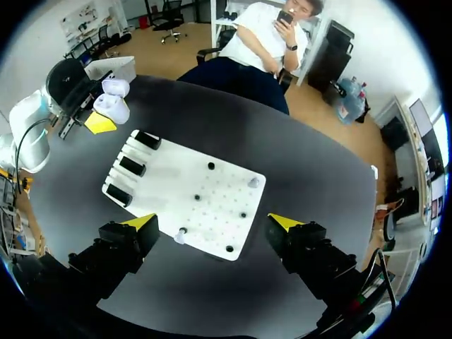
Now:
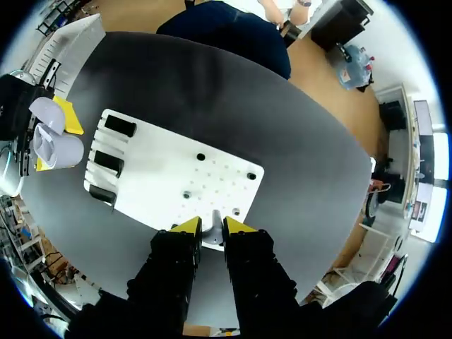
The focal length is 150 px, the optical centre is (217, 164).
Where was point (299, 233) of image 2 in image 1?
hidden
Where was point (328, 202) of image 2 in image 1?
[335, 210]
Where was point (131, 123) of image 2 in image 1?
[155, 139]
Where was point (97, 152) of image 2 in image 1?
[123, 158]
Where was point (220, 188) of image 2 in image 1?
[228, 193]
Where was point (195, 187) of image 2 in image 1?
[205, 192]
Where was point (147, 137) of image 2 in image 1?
[168, 151]
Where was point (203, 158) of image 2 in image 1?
[213, 168]
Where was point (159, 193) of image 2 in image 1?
[173, 197]
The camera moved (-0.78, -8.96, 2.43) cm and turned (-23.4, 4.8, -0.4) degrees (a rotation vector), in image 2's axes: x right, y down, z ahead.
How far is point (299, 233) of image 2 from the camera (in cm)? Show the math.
Match in image 1: hidden, so can't triangulate
Depth ≈ 25.2 cm
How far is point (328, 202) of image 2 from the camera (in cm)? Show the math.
Match in image 1: (335, 210)
Lens distortion: too large to triangulate
Depth ≈ 25.6 cm
